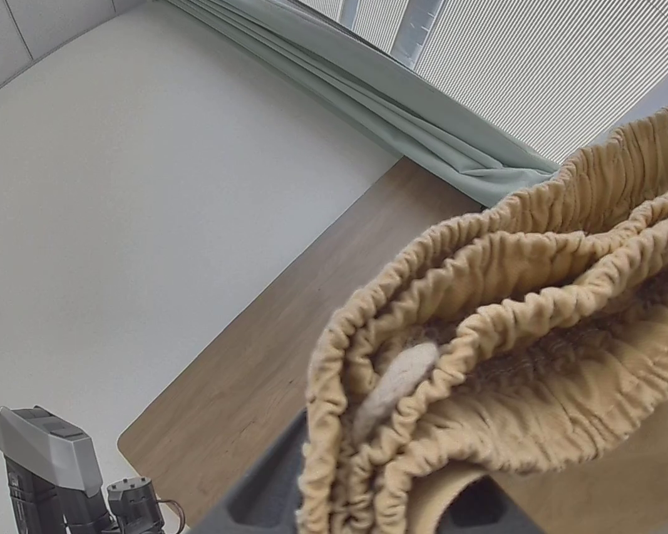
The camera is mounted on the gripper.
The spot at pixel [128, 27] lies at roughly 1.508 metres from the camera.
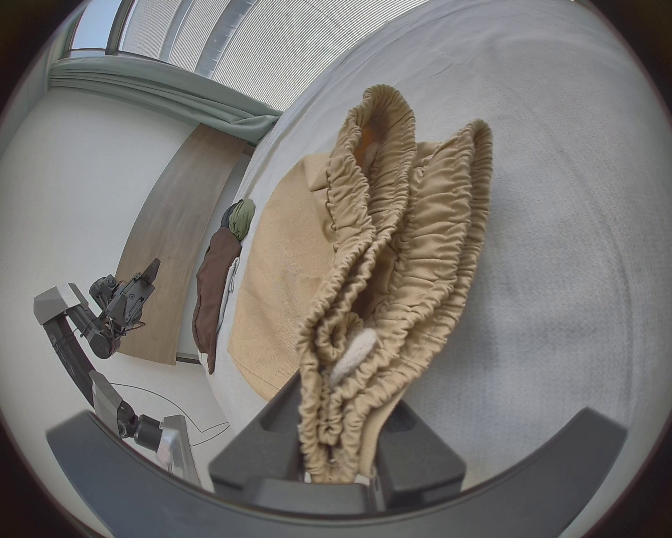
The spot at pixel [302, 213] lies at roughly 0.157 metres from the camera.
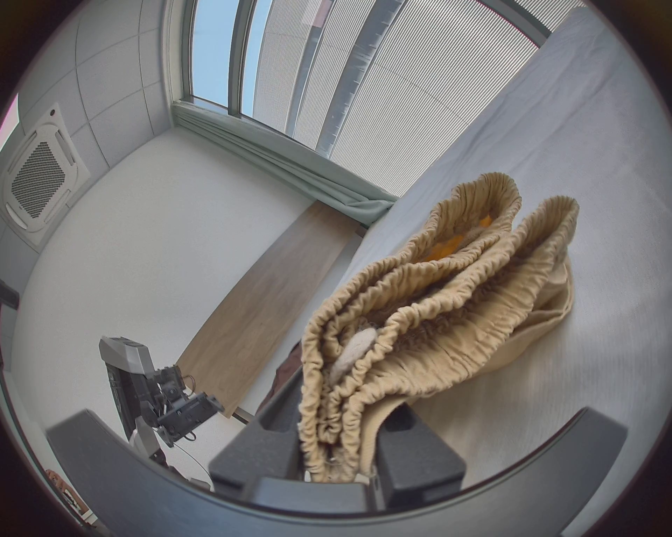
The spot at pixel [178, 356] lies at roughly 0.709 metres from the camera.
